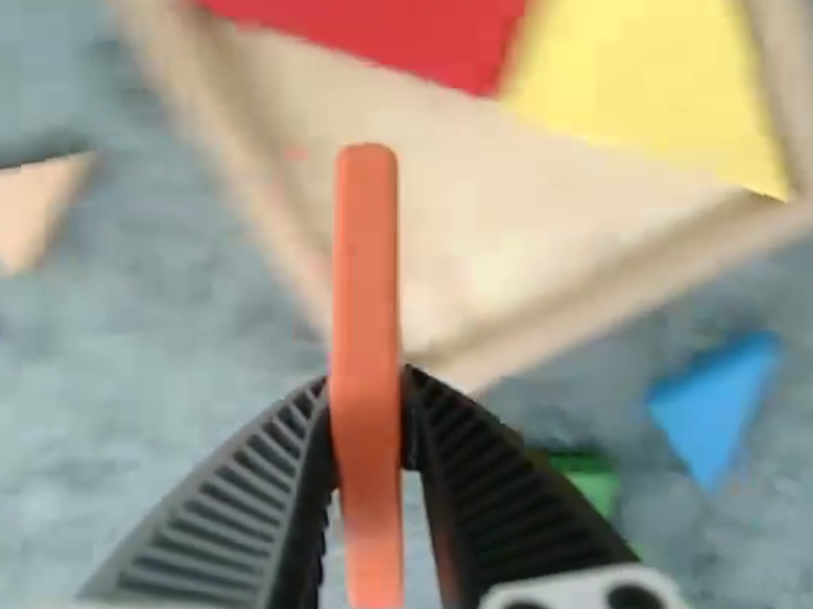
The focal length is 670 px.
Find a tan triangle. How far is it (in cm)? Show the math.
Pixel: (17, 207)
Opposite edges: (15, 167), (35, 264)
Span in the image = √((35 − 15)² + (264 − 167)²) = 99 px
Physical span ≈ 2.3 cm
Distance from the camera = focal length × physical span / span in the image = 670 × 2.3 / 99 = 15.6 cm
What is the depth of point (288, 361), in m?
0.18
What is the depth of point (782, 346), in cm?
17.9
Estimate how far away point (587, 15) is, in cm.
14.2
